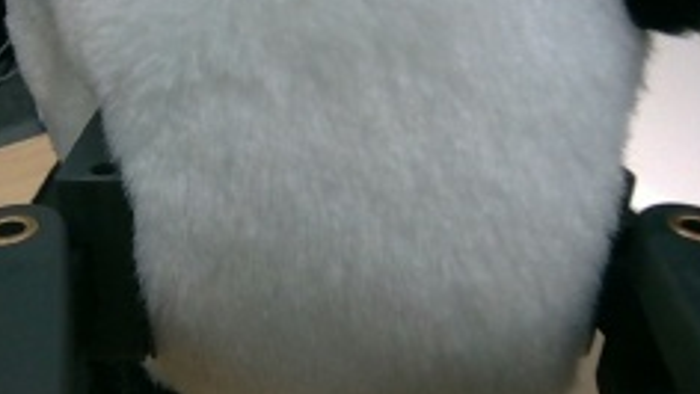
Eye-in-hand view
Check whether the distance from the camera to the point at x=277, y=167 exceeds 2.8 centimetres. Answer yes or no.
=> Yes
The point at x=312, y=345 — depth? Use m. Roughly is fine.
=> 0.07 metres
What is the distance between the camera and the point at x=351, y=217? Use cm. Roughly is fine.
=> 7 centimetres
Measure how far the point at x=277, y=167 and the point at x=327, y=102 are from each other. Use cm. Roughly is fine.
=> 1 centimetre
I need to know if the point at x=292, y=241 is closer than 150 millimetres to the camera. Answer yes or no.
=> Yes
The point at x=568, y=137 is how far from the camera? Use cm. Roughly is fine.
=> 7 centimetres
